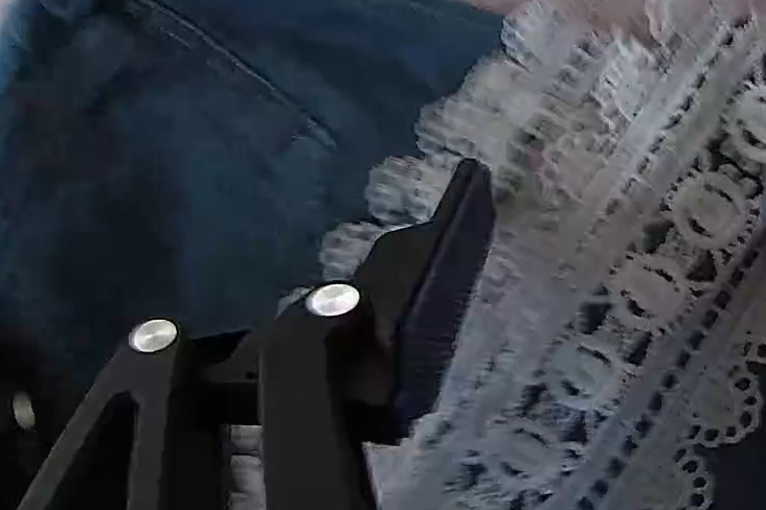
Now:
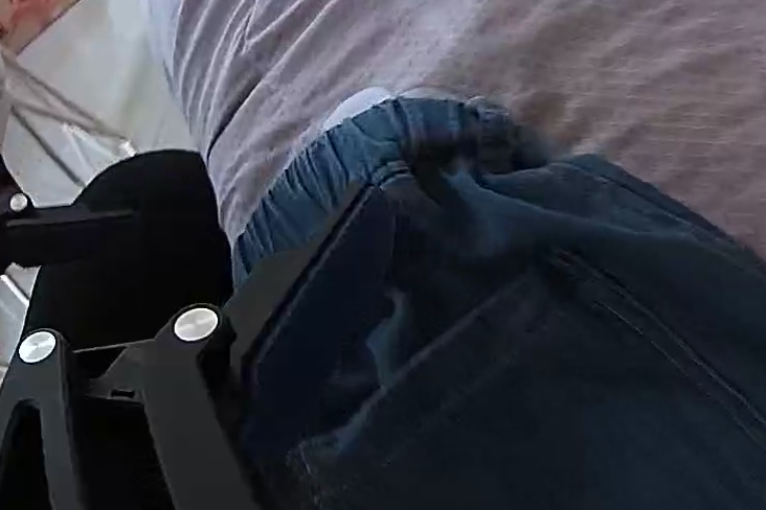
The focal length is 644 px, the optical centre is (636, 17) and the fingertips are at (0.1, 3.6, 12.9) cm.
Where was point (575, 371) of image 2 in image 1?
[138, 87]
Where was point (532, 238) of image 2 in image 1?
out of view
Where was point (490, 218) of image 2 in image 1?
out of view
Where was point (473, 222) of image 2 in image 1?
out of view
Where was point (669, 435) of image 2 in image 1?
[208, 129]
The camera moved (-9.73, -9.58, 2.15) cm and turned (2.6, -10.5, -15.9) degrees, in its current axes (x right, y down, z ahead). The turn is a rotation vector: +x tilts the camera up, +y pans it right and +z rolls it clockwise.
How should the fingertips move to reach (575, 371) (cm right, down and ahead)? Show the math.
Same point in image 1: (138, 87)
Lens distortion: too large to triangulate
Depth ≈ 13.8 cm
Right of the camera ≈ -1.5 cm
Down from the camera ≈ 8.6 cm
From the fingertips = (right, down, depth) − fingertips = (-1.5, 8.6, 13.8) − (0.1, 3.6, 12.9) = (-1.6, 5.0, 0.9) cm
Would closing now pinch that exact spot? no
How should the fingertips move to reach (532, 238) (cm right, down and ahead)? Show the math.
Same point in image 1: out of view, so can't triangulate
Depth ≈ 14.7 cm
Right of the camera ≈ -2.5 cm
Down from the camera ≈ 5.3 cm
From the fingertips = (right, down, depth) − fingertips = (-2.5, 5.3, 14.7) − (0.1, 3.6, 12.9) = (-2.6, 1.7, 1.8) cm
Would closing now pinch that exact spot? no
